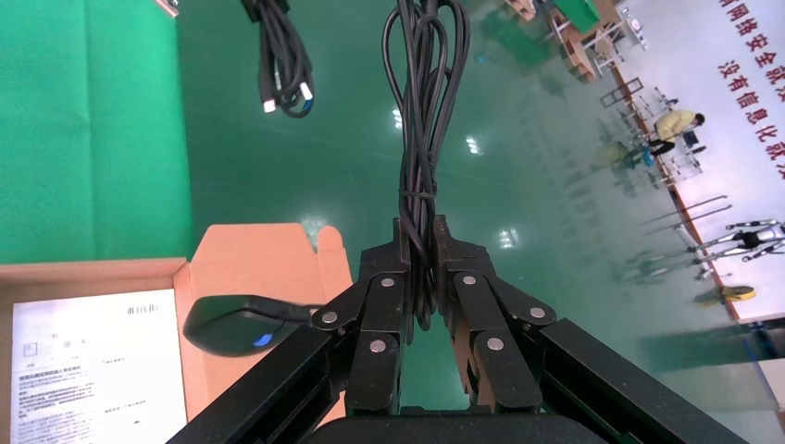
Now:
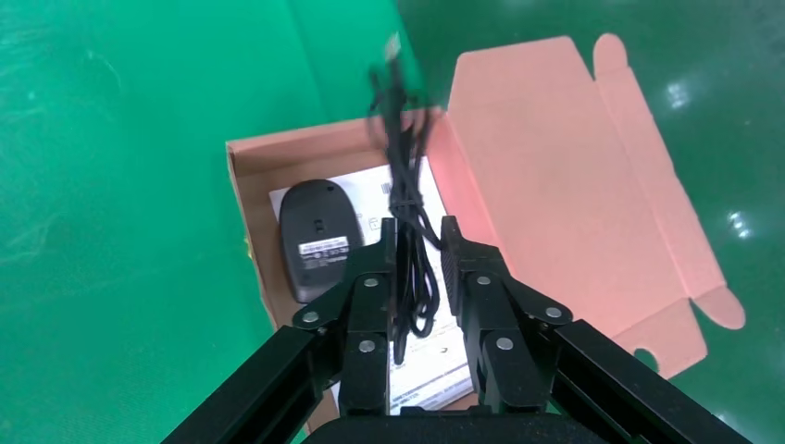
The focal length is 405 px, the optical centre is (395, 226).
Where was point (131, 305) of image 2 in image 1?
out of view
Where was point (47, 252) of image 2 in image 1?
out of view
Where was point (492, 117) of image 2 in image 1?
[225, 271]
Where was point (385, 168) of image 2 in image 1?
[135, 295]
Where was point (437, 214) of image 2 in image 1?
[170, 335]
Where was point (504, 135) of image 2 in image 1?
[232, 284]
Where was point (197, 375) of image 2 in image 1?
out of view
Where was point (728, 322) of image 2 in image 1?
hidden
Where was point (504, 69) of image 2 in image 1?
[246, 238]
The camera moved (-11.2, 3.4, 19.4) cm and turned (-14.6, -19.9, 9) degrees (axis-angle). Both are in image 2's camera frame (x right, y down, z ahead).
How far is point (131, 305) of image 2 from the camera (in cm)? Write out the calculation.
Same point in image 1: out of view, so can't triangulate
Estimated depth ≈ 27.4 cm
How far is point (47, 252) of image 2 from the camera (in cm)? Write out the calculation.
Same point in image 1: out of view, so can't triangulate
Estimated depth ≈ 26.4 cm
